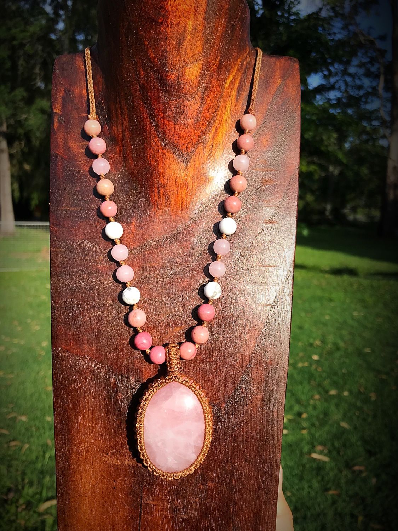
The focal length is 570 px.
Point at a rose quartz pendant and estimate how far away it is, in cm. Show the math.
Location: (173, 422)
Endpoints: (172, 478), (177, 346)
Size in pixels = √((177 - 172)² + (478 - 346)²) = 132 px
Actual size ≈ 6.6 cm
Distance from the camera = focal length × actual size / size in pixels = 570 × 6.6 / 132 = 28.5 cm
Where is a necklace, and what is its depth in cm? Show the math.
Location: (173, 392)
Endpoints: (87, 47), (173, 478)
Size in pixels = √((173 - 87)² + (478 - 47)²) = 439 px
Actual size ≈ 21.8 cm
Distance from the camera = focal length × actual size / size in pixels = 570 × 21.8 / 439 = 28.3 cm
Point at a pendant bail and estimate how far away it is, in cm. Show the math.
Location: (173, 359)
Endpoints: (172, 343), (174, 375)
Size in pixels = √((174 - 172)² + (375 - 343)²) = 32 px
Actual size ≈ 1.6 cm
Distance from the camera = focal length × actual size / size in pixels = 570 × 1.6 / 32 = 28.5 cm
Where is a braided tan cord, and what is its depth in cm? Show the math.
Location: (90, 85)
Endpoints: (86, 47), (93, 119)
Size in pixels = √((93 - 86)² + (119 - 47)²) = 72 px
Actual size ≈ 3.8 cm
Distance from the camera = focal length × actual size / size in pixels = 570 × 3.8 / 72 = 30.1 cm
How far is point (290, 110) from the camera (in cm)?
30.9
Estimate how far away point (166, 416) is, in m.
0.282
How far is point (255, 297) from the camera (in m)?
0.299
